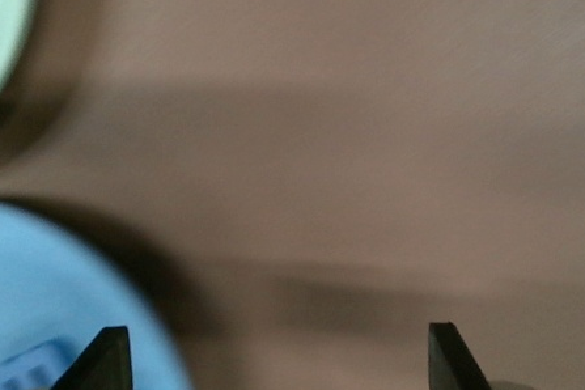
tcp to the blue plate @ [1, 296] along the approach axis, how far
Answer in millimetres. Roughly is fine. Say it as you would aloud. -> fifty-eight millimetres
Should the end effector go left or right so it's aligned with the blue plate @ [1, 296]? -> left
